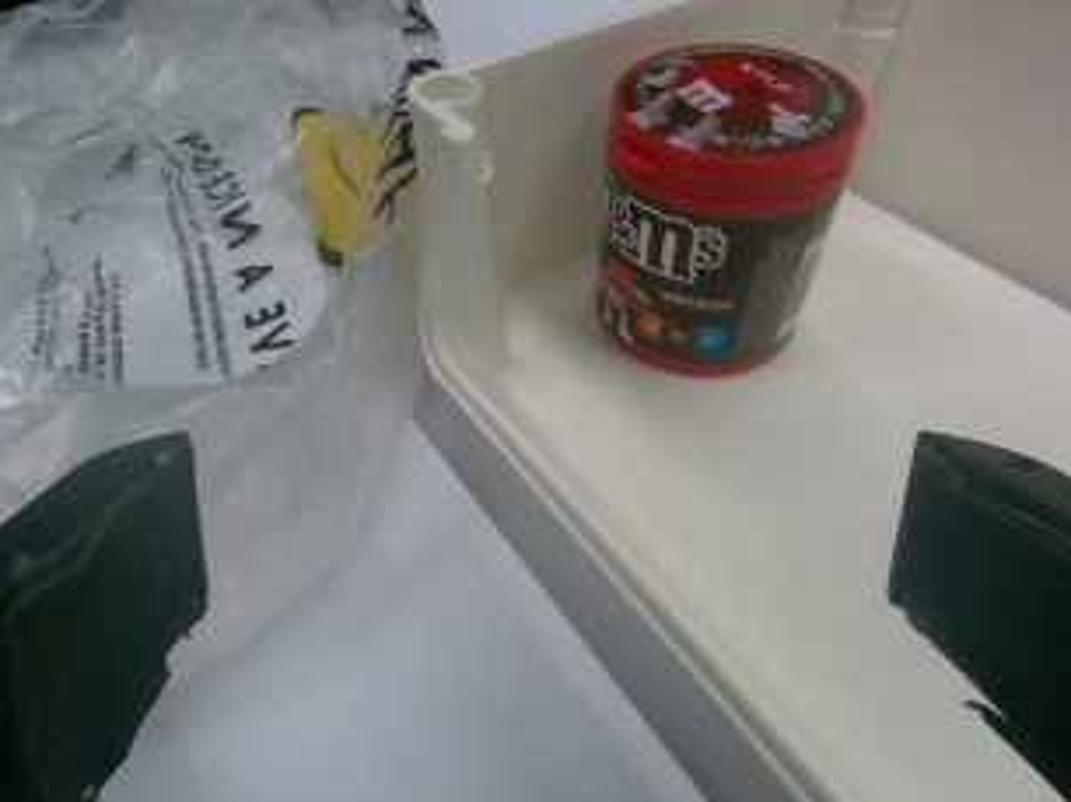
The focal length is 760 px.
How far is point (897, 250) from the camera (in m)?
0.270
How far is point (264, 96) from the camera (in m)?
0.329
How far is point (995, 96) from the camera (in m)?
0.246
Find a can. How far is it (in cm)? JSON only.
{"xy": [736, 113], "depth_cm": 18.7}
